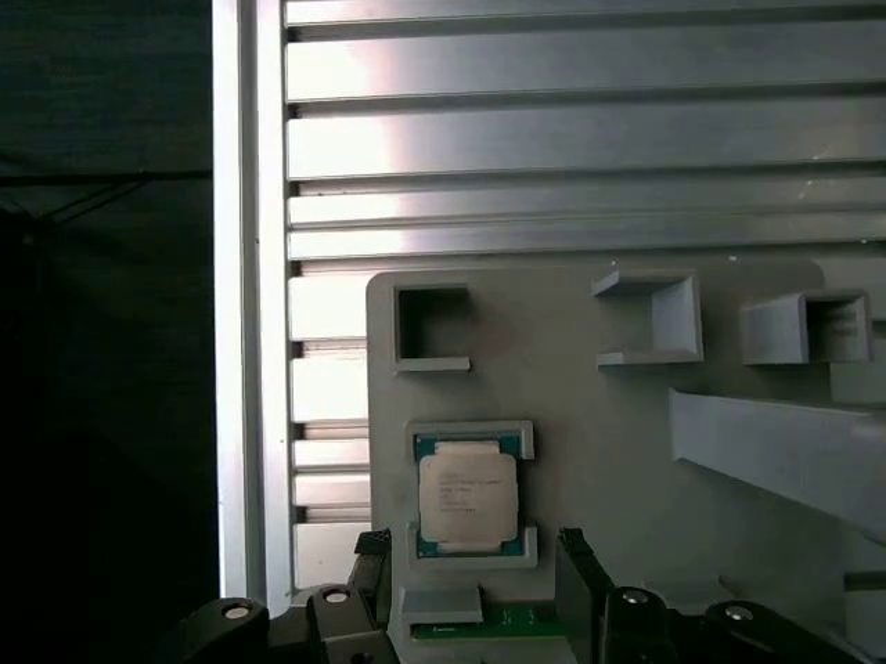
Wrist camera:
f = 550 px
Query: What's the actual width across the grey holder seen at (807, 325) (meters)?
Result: 0.029 meters
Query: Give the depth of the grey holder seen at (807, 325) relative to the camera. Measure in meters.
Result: 0.243 meters
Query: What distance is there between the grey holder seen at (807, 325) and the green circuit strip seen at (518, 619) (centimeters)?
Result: 18.3 centimeters
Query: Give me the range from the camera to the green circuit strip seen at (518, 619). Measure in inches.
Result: 9.5 inches
